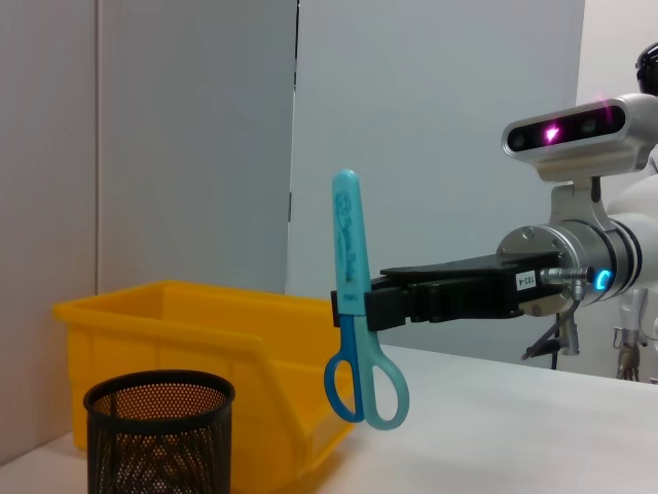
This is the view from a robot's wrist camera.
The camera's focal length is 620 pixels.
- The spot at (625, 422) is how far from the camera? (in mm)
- 631 mm or so.
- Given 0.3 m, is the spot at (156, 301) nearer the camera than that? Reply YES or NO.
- NO
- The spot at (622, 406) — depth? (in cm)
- Its depth is about 67.8 cm.
